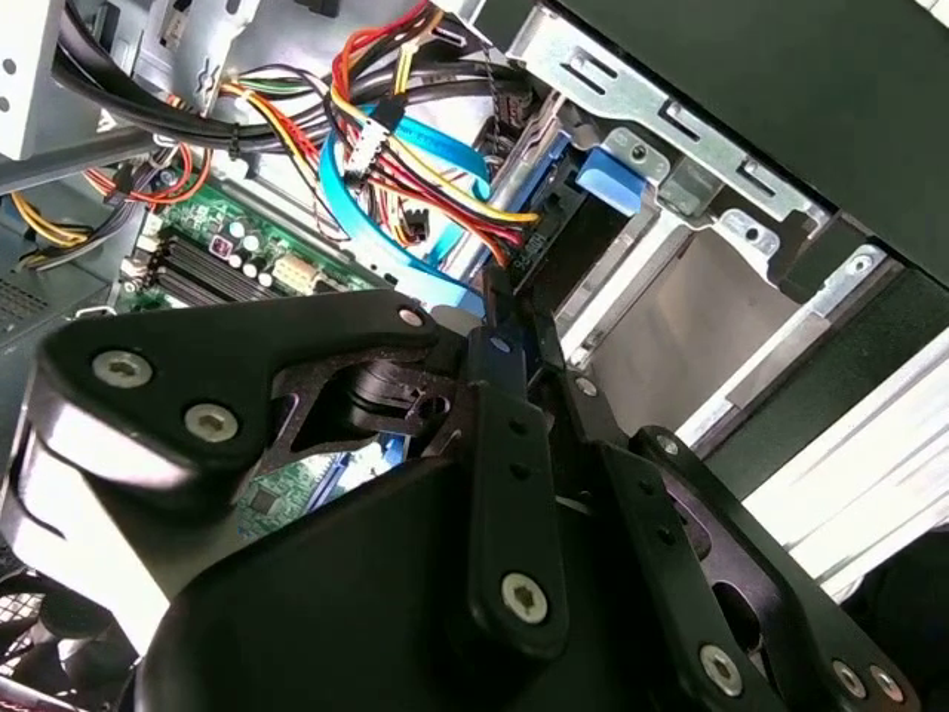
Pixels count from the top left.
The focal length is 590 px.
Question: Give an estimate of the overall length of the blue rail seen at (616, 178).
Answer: about 1.7 centimetres

